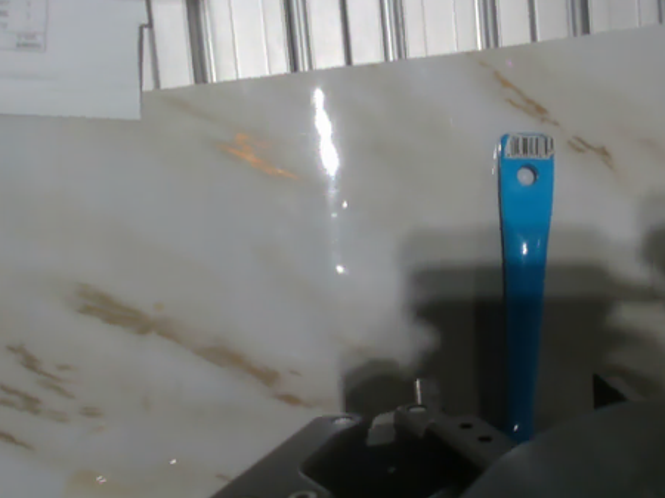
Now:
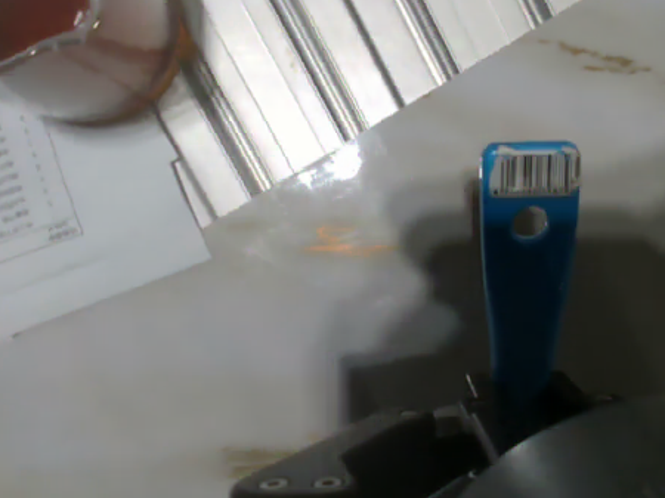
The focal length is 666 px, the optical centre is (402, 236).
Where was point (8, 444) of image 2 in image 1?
out of view
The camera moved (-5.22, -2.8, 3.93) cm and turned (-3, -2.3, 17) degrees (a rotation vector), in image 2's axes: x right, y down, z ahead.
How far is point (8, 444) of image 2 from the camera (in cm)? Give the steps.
Same point in image 1: out of view, so can't triangulate
Estimated depth ≈ 27.8 cm
